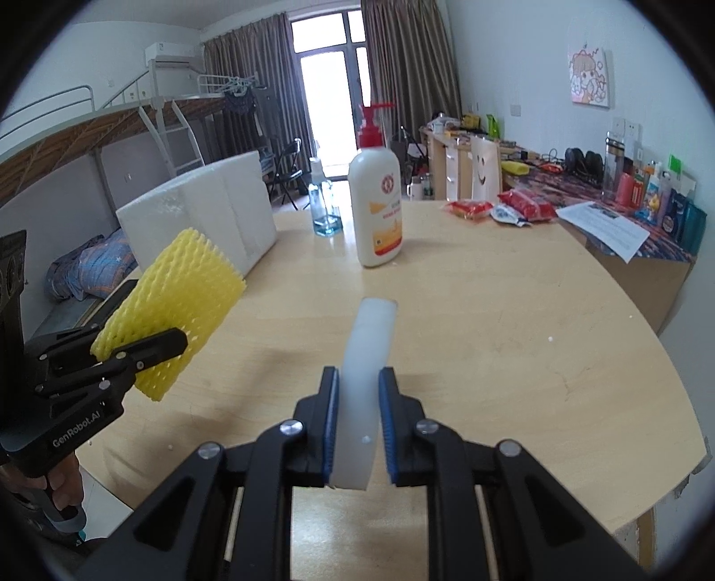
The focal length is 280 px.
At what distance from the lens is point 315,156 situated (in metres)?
3.364

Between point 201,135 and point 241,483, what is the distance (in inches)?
165.25

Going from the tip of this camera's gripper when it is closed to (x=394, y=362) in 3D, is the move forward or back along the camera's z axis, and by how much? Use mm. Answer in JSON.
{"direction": "forward", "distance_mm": 98}

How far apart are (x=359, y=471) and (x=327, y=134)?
12.936 feet

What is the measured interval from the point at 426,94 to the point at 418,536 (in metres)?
3.772

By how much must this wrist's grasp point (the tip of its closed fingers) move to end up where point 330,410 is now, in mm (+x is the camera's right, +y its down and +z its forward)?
(-11, 0, -39)

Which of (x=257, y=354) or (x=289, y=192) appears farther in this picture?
(x=289, y=192)

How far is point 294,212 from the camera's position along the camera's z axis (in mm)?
554

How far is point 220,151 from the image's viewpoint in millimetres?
3215

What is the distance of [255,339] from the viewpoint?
10.52 inches

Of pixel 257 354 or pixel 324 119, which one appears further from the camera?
pixel 324 119

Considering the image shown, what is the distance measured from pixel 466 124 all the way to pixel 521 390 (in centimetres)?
281.0

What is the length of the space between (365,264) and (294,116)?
3631mm

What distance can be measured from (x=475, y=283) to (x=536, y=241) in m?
0.182

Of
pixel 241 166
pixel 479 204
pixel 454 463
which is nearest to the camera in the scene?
pixel 454 463

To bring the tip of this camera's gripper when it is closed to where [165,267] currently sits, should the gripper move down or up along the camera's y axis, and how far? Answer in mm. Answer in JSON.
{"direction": "up", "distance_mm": 60}

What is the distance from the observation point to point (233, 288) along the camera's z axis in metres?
0.183

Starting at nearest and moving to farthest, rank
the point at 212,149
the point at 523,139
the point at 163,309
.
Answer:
the point at 163,309 < the point at 523,139 < the point at 212,149

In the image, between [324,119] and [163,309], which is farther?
[324,119]

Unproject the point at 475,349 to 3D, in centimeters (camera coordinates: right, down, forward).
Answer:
(10.4, 4.0, 22.5)

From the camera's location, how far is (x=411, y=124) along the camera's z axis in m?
2.836

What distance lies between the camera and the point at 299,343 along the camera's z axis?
10.14 inches

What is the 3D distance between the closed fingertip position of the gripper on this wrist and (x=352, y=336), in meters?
0.024

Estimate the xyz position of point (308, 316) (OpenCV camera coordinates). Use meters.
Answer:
(-0.052, 0.013, 0.286)

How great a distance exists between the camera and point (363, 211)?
29.8 centimetres

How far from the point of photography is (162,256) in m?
0.144

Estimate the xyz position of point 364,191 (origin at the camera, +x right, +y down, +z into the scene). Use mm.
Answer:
(8, -123, 283)
